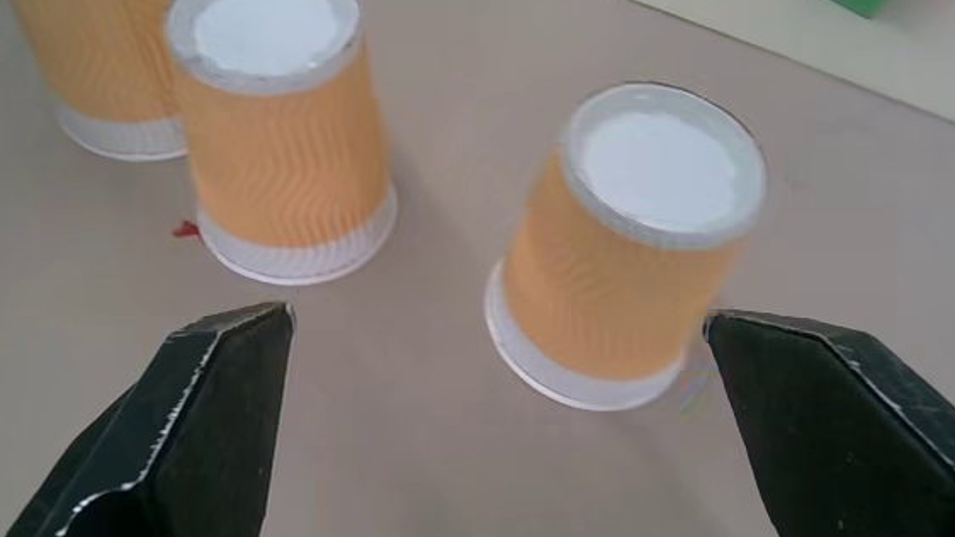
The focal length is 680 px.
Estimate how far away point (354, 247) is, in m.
0.239
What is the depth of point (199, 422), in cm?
6.5
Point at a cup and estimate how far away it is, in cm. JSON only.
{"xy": [649, 194], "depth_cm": 16.8}
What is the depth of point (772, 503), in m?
0.087
